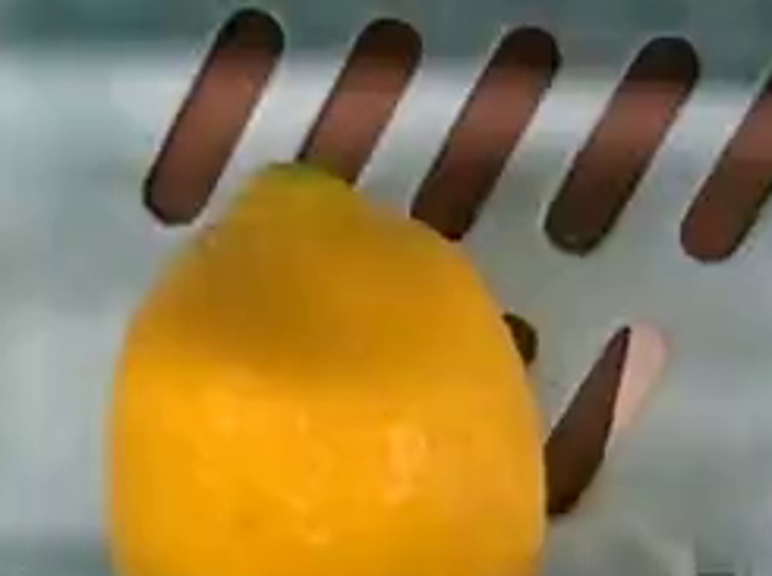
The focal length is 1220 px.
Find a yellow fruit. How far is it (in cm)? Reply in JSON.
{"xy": [329, 511], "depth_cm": 14.6}
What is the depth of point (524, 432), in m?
0.163
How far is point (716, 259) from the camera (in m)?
0.198
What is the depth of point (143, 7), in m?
0.192
